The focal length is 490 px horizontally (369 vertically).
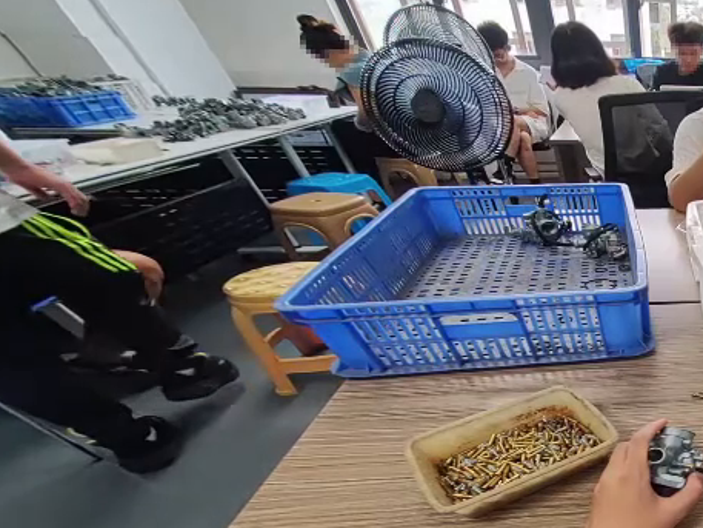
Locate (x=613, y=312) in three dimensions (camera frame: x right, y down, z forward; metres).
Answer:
(0.255, 0.052, 0.589)

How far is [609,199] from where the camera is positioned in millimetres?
1016

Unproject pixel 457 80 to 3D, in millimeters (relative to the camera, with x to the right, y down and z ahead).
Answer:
(273, -723, 1808)

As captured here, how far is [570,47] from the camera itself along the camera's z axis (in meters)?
1.903

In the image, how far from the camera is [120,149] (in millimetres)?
2600

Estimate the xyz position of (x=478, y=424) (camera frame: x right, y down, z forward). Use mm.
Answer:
(84, 205, 538)

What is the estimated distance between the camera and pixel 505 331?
657mm

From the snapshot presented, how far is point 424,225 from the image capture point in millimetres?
1163

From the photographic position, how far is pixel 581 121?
205.0cm

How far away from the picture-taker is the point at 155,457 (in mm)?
1926

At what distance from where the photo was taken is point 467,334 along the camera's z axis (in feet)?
2.225

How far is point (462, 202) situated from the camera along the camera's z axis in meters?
1.185
